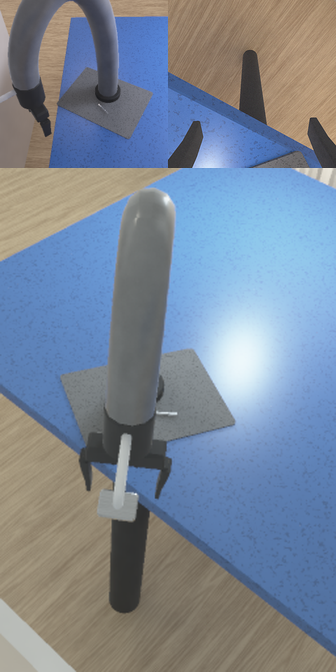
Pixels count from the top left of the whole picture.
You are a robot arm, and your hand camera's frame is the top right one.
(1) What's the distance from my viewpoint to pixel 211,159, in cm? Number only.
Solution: 25.5
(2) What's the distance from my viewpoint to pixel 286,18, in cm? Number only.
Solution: 100.7
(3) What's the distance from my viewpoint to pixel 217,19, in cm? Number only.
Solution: 100.4
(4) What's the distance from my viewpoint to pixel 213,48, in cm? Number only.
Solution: 108.1
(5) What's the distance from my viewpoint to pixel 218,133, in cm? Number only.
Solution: 23.3
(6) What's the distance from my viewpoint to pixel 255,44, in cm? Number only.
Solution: 107.4
